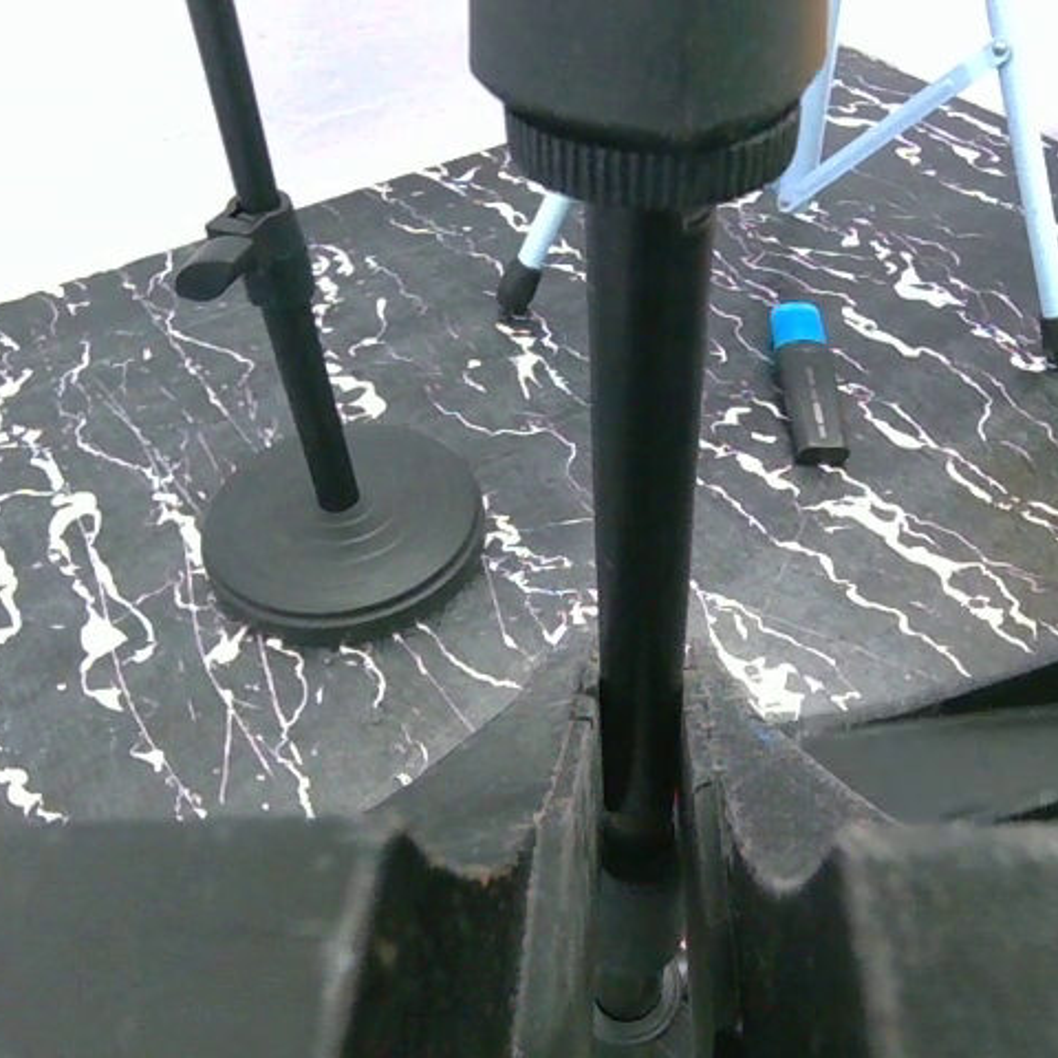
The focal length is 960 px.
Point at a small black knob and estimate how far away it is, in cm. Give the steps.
Position in the image: (217, 265)
Endpoints: (187, 296), (245, 238)
Apparent size = sqrt((245 - 187)**2 + (296 - 238)**2) = 82 px
Actual size ~ 2.4 cm
Depth = focal length * actual size / apparent size = 960 * 2.4 / 82 = 28.1 cm
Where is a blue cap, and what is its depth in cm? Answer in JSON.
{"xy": [794, 318], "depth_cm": 48.5}
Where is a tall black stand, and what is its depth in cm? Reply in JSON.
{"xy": [340, 549], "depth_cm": 36.5}
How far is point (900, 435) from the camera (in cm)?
45.2
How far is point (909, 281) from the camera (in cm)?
54.4
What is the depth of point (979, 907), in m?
0.032
